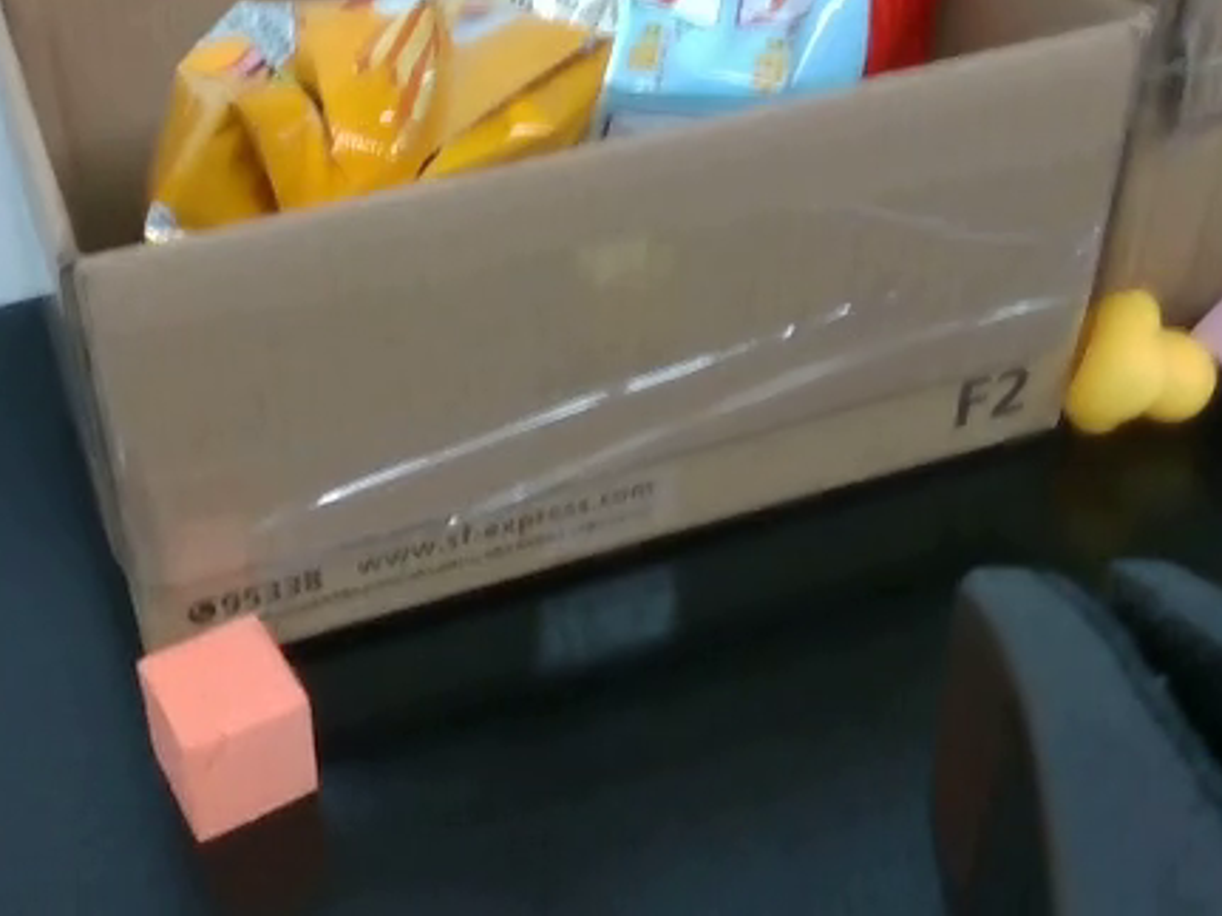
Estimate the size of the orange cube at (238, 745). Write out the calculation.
Real size ≈ 4.9 cm
Endpoints: (194, 638), (266, 811)
Size in pixels = √((266 − 194)² + (811 − 638)²) = 187 px
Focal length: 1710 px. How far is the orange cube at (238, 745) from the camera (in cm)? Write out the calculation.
Depth = focal length × real size ÷ size in pixels = 1710 × 4.9 ÷ 187 = 44.8 cm
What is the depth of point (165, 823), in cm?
46.3
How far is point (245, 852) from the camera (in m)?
0.453
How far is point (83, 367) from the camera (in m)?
0.434
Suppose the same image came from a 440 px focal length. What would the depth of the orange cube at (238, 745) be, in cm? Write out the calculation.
Depth = focal length × real size ÷ size in pixels = 440 × 4.9 ÷ 187 = 11.5 cm
